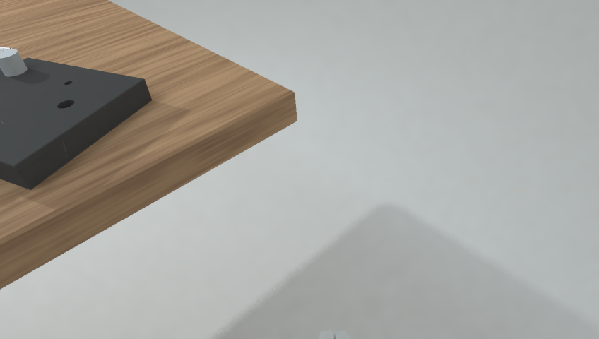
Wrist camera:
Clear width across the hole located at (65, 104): 1.1 centimeters
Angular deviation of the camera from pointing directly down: 50°
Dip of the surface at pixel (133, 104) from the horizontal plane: 90°
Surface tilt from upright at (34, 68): 90°
